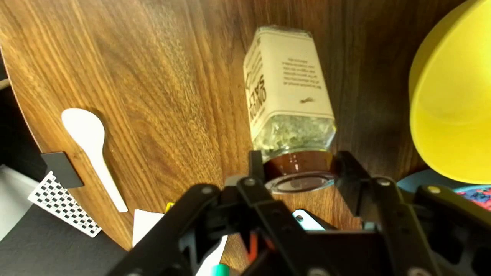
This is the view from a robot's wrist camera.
Viewing this image upside down (turned, not mirrored), which side of the white spoon seen at <82, 124> is the bottle seen at <292, 125> on, left or right? Left.
Suppose the white spoon seen at <82, 124> gets carried past the bottle seen at <292, 125> to its far side. Would it go right or left across the image? Right.
Rebuilding this photo as paper cutout layers, should the white spoon seen at <82, 124> be placed behind the bottle seen at <292, 125>? Yes.
Consider two claims. First: the bottle seen at <292, 125> is farther from the lens than the white spoon seen at <82, 124>. Second: the white spoon seen at <82, 124> is farther from the lens than the bottle seen at <292, 125>. Which one is wrong, the first claim or the second claim? The first claim.
